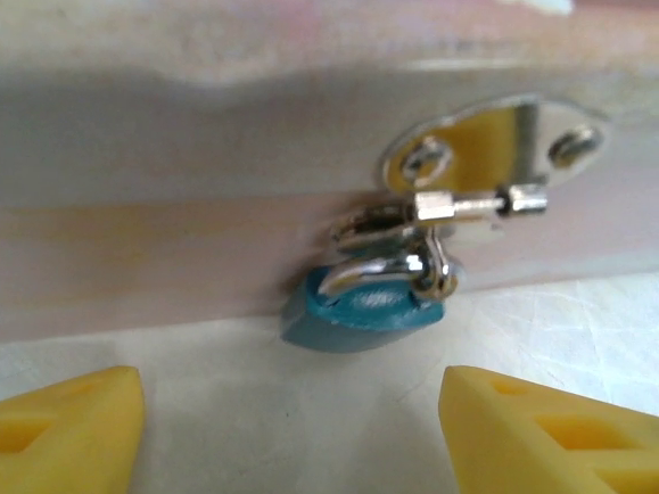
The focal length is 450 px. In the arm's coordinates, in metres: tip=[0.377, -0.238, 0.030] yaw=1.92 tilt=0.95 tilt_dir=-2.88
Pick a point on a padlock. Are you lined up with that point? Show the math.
Padlock: pixel (369, 306)
Spot straight below the gripper: (285, 397)
Offset right in the image ≈ 0.010 m
Offset up in the image ≈ 0.011 m
Image right, in the arm's axes = (cos(yaw), sin(yaw)) = (cos(1.92), sin(1.92)) = (-0.342, 0.940)
Image up, in the arm's axes = (-sin(yaw), cos(yaw)) = (-0.940, -0.342)
Move = offset right * image right + offset up * image up = 0.010 * (-0.342, 0.940) + 0.011 * (-0.940, -0.342) = (-0.014, 0.006) m
Target = tip + move = (0.377, -0.238) + (-0.014, 0.006) = (0.363, -0.232) m
Length of the move = sqrt((-0.014)^2 + 0.006^2) = 0.015 m
Lined up (within 0.02 m)? 0.015 < 0.02, so yes
